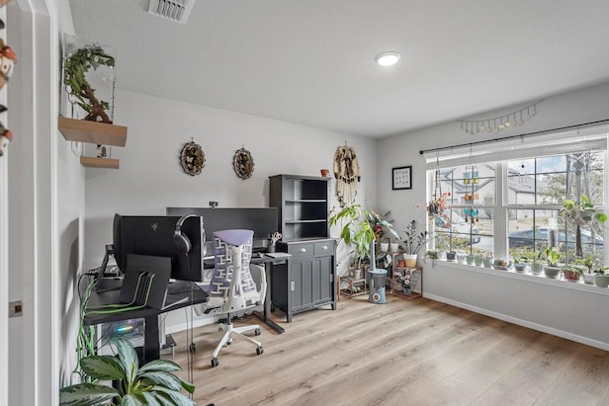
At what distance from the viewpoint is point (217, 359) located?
100.0 inches

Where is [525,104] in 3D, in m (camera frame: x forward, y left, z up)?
(3.18, -2.39, 1.07)

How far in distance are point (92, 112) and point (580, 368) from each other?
379 cm

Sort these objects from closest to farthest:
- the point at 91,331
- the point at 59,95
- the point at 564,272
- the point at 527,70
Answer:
the point at 59,95, the point at 91,331, the point at 527,70, the point at 564,272

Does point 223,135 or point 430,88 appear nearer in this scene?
point 430,88

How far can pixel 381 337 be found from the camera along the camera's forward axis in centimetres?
293

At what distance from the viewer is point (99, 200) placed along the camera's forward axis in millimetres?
2768

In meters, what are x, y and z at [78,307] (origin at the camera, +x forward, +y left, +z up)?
(1.85, 1.40, -0.65)

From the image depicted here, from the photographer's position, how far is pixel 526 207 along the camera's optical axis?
330 cm

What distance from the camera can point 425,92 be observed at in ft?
9.51

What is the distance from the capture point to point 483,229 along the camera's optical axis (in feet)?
12.1

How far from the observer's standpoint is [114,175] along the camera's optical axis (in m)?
2.84

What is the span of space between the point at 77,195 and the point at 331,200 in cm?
305

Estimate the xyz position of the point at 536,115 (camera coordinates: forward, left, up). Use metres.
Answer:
(3.13, -2.47, 0.94)

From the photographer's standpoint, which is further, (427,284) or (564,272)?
(427,284)

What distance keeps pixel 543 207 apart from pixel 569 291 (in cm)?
86

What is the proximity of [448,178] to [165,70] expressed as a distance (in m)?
3.61

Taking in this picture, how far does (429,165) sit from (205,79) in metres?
3.13

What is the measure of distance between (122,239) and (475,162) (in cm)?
381

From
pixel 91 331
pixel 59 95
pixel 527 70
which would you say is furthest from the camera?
pixel 527 70

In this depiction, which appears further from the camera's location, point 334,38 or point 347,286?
point 347,286

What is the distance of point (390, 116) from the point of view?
369cm

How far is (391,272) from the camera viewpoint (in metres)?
4.58
